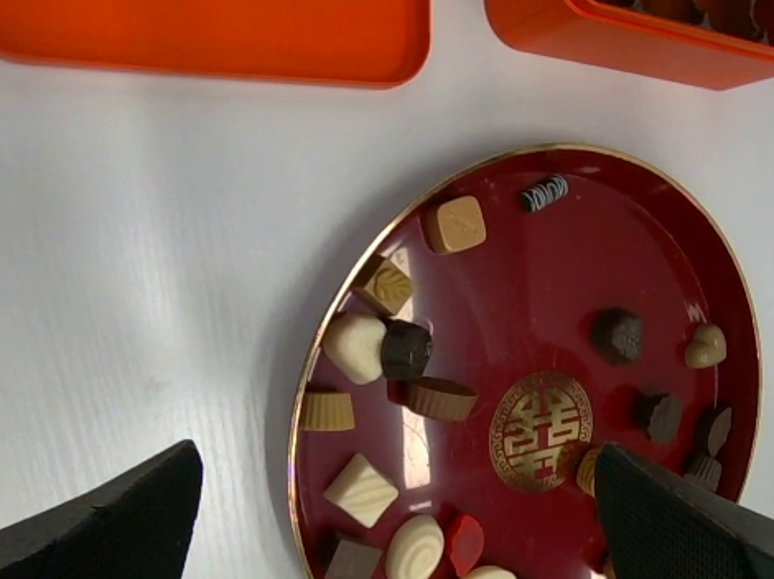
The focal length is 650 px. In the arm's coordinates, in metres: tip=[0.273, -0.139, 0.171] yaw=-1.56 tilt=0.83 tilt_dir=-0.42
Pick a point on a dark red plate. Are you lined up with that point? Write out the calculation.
Dark red plate: pixel (511, 305)
Where the gripper would land if lowered vertically: (252, 374)
Error right in the picture ≈ 0.134 m
Error up in the picture ≈ 0.031 m
Picture right, in the arm's axes = (cos(yaw), sin(yaw)) = (cos(-1.56), sin(-1.56)) = (0.011, -1.000)
Picture up, in the arm's axes = (-sin(yaw), cos(yaw)) = (1.000, 0.011)
Move = error right · picture right + error up · picture up = 0.134 · (0.011, -1.000) + 0.031 · (1.000, 0.011) = (0.032, -0.134) m
Target = tip + move = (0.273, -0.139) + (0.032, -0.134) = (0.305, -0.273) m
Length of the move = √(0.032² + (-0.134)²) = 0.138 m
Lined up (within 0.02 m)? 0.138 ≥ 0.02, so no
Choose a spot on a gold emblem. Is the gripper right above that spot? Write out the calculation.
Gold emblem: pixel (544, 416)
Where the gripper would land if lowered vertically: (252, 374)
Error right in the picture ≈ 0.160 m
Error up in the picture ≈ -0.032 m
Picture right, in the arm's axes = (cos(yaw), sin(yaw)) = (cos(-1.56), sin(-1.56)) = (0.011, -1.000)
Picture up, in the arm's axes = (-sin(yaw), cos(yaw)) = (1.000, 0.011)
Move = error right · picture right + error up · picture up = 0.160 · (0.011, -1.000) + (-0.032) · (1.000, 0.011) = (-0.030, -0.160) m
Target = tip + move = (0.273, -0.139) + (-0.030, -0.160) = (0.243, -0.299) m
Length of the move = √((-0.030)² + (-0.160)²) = 0.163 m
Lined up (within 0.02 m)? 0.163 ≥ 0.02, so no
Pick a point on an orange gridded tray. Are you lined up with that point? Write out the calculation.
Orange gridded tray: pixel (356, 33)
Where the gripper would land if lowered vertically: (252, 374)
Error right in the picture ≈ 0.049 m
Error up in the picture ≈ 0.151 m
Picture right, in the arm's axes = (cos(yaw), sin(yaw)) = (cos(-1.56), sin(-1.56)) = (0.011, -1.000)
Picture up, in the arm's axes = (-sin(yaw), cos(yaw)) = (1.000, 0.011)
Move = error right · picture right + error up · picture up = 0.049 · (0.011, -1.000) + 0.151 · (1.000, 0.011) = (0.152, -0.047) m
Target = tip + move = (0.273, -0.139) + (0.152, -0.047) = (0.425, -0.186) m
Length of the move = √(0.152² + (-0.047)²) = 0.159 m
Lined up (within 0.02 m)? 0.159 ≥ 0.02, so no
